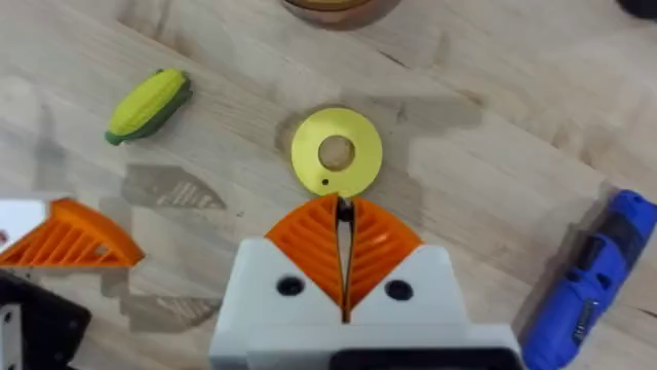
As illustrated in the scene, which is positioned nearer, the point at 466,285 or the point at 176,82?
the point at 176,82

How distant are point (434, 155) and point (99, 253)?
29.6 cm

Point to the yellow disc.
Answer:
[336,153]

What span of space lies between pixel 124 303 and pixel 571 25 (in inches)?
20.96

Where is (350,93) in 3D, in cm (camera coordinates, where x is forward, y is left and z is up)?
(36.7, -1.7, 8.4)

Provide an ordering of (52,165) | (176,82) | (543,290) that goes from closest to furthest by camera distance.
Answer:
1. (176,82)
2. (52,165)
3. (543,290)

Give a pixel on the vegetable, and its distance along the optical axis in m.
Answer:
(149,103), 0.337 m

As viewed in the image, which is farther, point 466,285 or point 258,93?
point 466,285

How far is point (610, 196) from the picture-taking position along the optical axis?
15.32 inches

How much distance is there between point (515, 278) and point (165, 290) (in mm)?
374

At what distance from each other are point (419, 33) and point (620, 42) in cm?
19.6

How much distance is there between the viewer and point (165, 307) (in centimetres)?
40.2

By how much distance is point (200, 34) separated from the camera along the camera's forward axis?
35.5cm

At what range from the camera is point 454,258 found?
398 millimetres

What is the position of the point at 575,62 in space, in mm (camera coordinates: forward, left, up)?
(365, -236, 114)

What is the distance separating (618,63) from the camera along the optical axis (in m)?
0.366

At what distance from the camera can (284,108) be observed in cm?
36.9

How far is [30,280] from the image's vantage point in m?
0.395

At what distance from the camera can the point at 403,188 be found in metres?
0.384

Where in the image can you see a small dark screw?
(346, 210)
